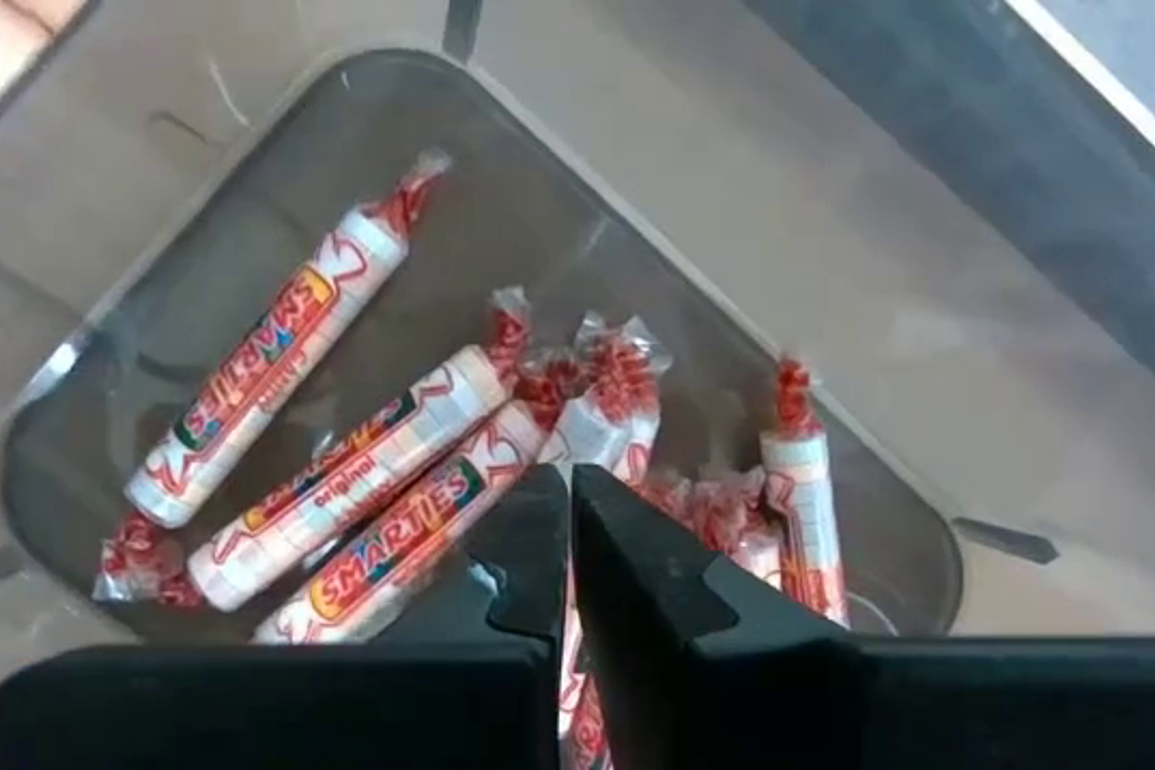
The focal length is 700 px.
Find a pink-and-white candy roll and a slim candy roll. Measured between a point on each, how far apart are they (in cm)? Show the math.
Pink-and-white candy roll: at (334, 282), depth ≈ 11.9 cm
Slim candy roll: at (792, 441), depth ≈ 13.1 cm
Difference in the image plane ≈ 8.7 cm
Depth difference = 13.1 - 11.9 = 1.2 cm
Total distance = √(difference in the image plane² + depth difference²) = √(8.7² + 1.2²) = 8.8 cm
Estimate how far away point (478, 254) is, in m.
0.135
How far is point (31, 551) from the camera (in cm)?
12.8
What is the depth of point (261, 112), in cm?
12.9
